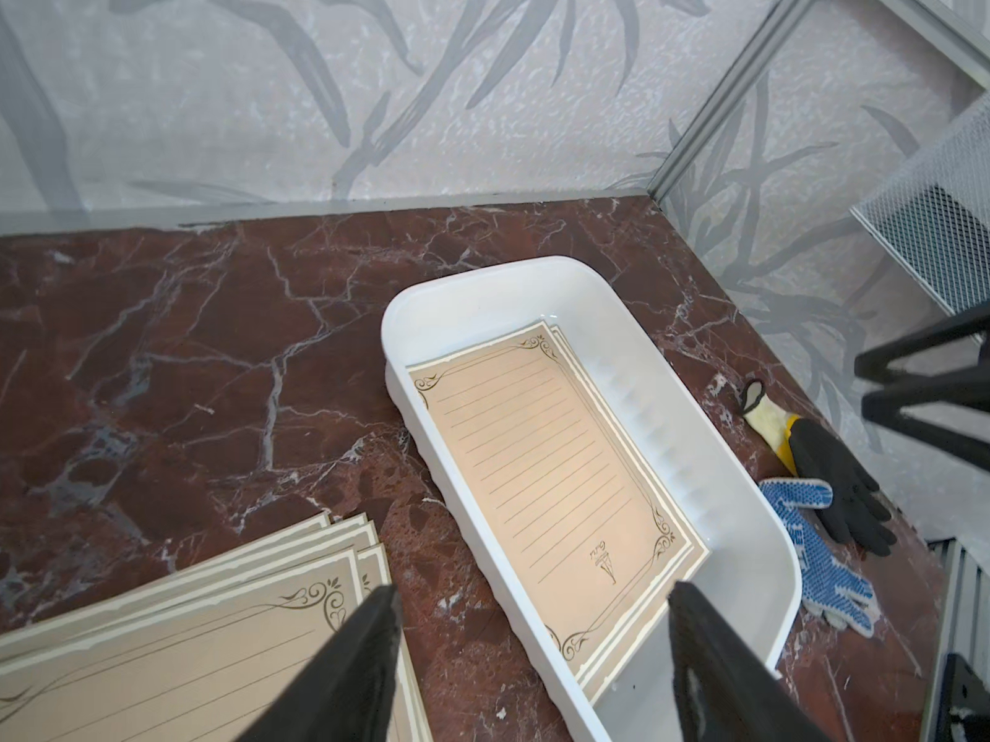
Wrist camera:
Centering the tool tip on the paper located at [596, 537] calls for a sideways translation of 5 cm to the right.
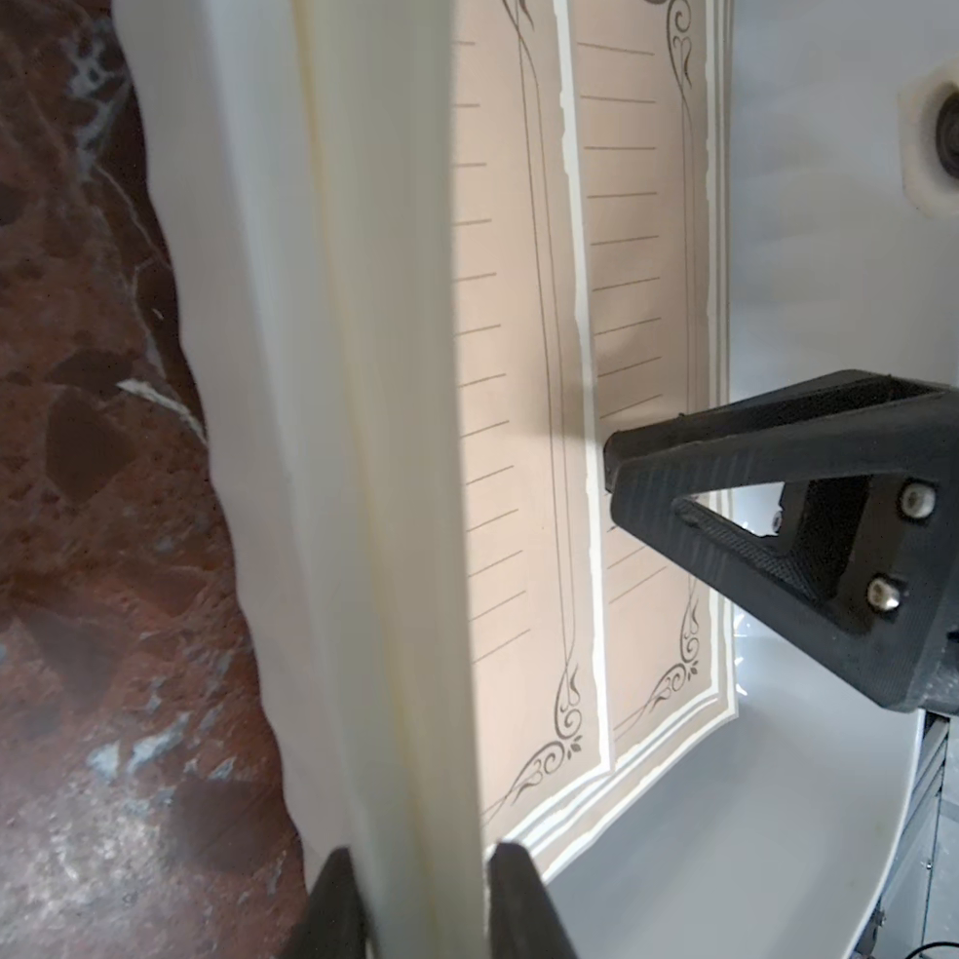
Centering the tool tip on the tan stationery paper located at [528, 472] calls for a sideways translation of 3 cm to the right.
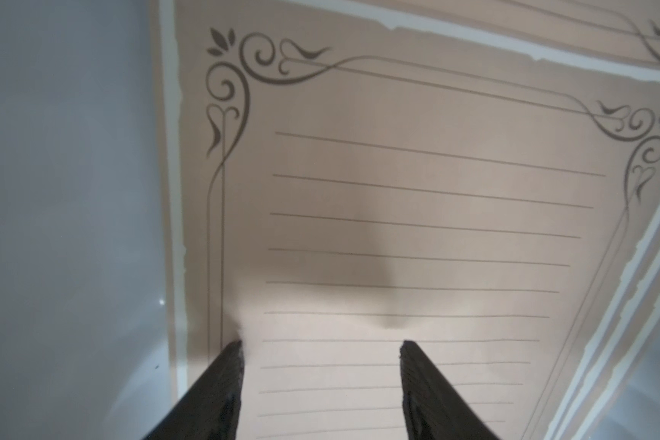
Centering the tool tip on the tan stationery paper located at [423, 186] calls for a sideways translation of 4 cm to the right.
